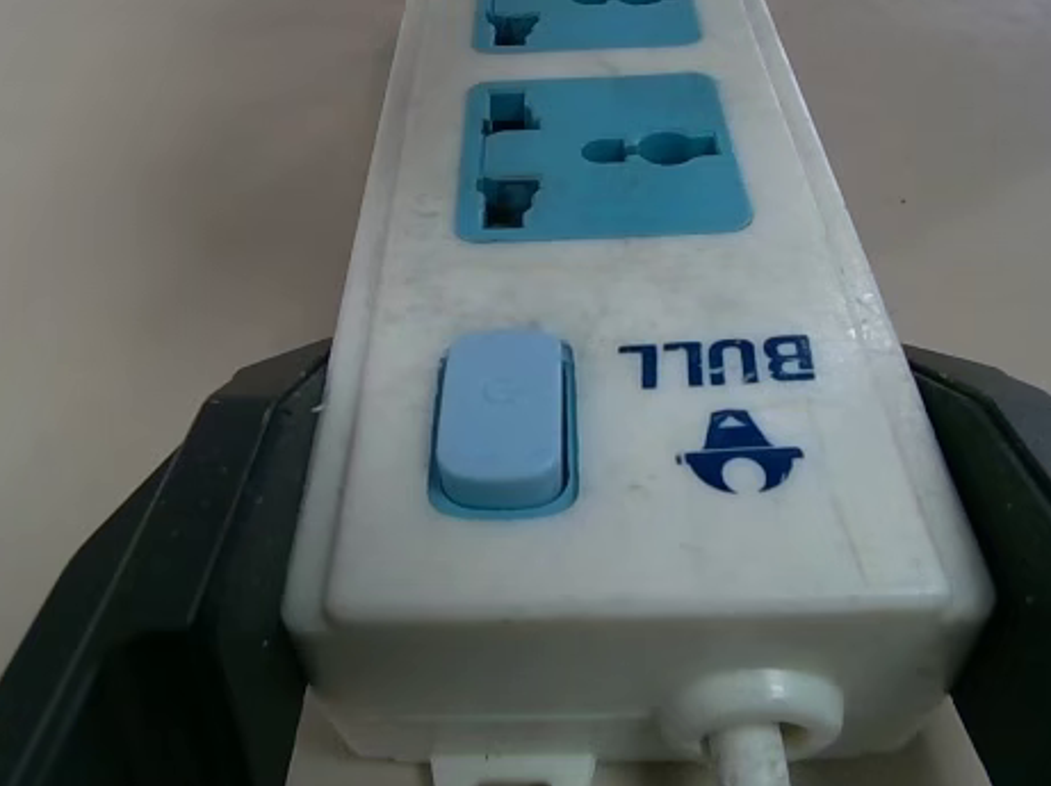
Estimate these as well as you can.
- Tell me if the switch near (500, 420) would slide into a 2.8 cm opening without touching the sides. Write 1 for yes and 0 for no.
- 1
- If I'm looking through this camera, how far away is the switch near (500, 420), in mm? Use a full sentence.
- Seen from the camera, the switch near (500, 420) lies at a depth of 76 mm.
